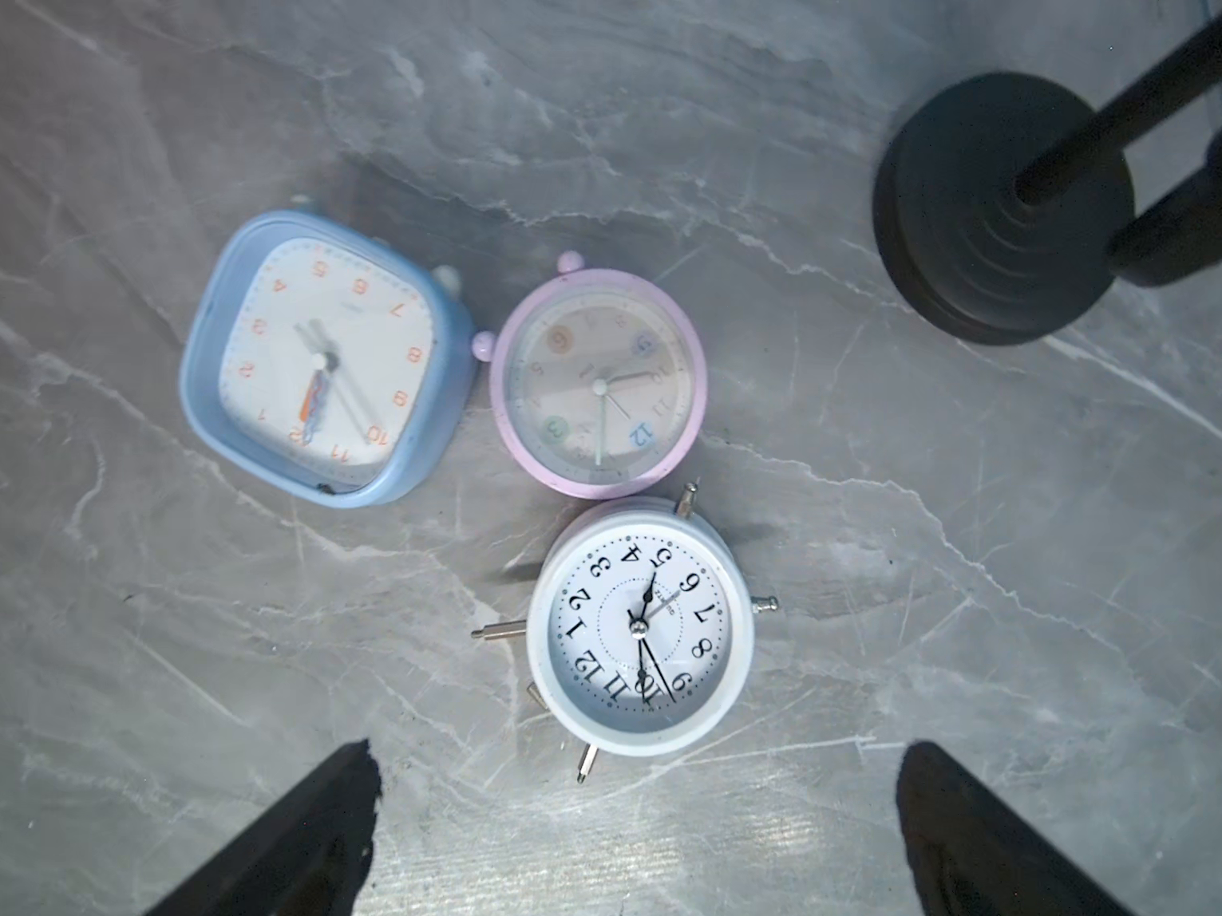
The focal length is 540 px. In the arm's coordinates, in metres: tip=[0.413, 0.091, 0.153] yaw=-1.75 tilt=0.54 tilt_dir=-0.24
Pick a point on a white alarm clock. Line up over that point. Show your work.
White alarm clock: at (640, 620)
Spot straight below the gripper: (631, 641)
Gap right in the picture ≈ 0.003 m
Gap up in the picture ≈ 0.008 m
Picture right, in the arm's axes = (cos(yaw), sin(yaw)) = (cos(-1.75), sin(-1.75)) = (-0.178, -0.984)
Picture up, in the arm's axes = (-sin(yaw), cos(yaw)) = (0.984, -0.178)
Move = gap right * picture right + gap up * picture up = 0.003 * (-0.178, -0.984) + 0.008 * (0.984, -0.178) = (0.007, -0.004) m
Target = tip + move = (0.413, 0.091) + (0.007, -0.004) = (0.420, 0.087) m
Distance to move = sqrt(0.007^2 + (-0.004)^2) = 0.008 m
Already lined up (within 0.02 m)? 0.008 < 0.02, so yes
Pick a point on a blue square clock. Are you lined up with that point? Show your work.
Blue square clock: at (326, 367)
Spot straight below the gripper: (631, 641)
Gap right in the picture ≈ -0.114 m
Gap up in the picture ≈ 0.092 m
Picture right, in the arm's axes = (cos(yaw), sin(yaw)) = (cos(-1.75), sin(-1.75)) = (-0.178, -0.984)
Picture up, in the arm's axes = (-sin(yaw), cos(yaw)) = (0.984, -0.178)
Move = gap right * picture right + gap up * picture up = -0.114 * (-0.178, -0.984) + 0.092 * (0.984, -0.178) = (0.111, 0.096) m
Target = tip + move = (0.413, 0.091) + (0.111, 0.096) = (0.524, 0.187) m
Distance to move = sqrt(0.111^2 + 0.096^2) = 0.147 m
Lined up (within 0.02 m)? 0.147 >= 0.02, so no
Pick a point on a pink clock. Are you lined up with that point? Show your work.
Pink clock: at (598, 364)
Spot straight below the gripper: (631, 641)
Gap right in the picture ≈ -0.014 m
Gap up in the picture ≈ 0.100 m
Picture right, in the arm's axes = (cos(yaw), sin(yaw)) = (cos(-1.75), sin(-1.75)) = (-0.178, -0.984)
Picture up, in the arm's axes = (-sin(yaw), cos(yaw)) = (0.984, -0.178)
Move = gap right * picture right + gap up * picture up = -0.014 * (-0.178, -0.984) + 0.100 * (0.984, -0.178) = (0.101, -0.004) m
Target = tip + move = (0.413, 0.091) + (0.101, -0.004) = (0.514, 0.087) m
Distance to move = sqrt(0.101^2 + (-0.004)^2) = 0.101 m
Lined up (within 0.02 m)? 0.101 >= 0.02, so no
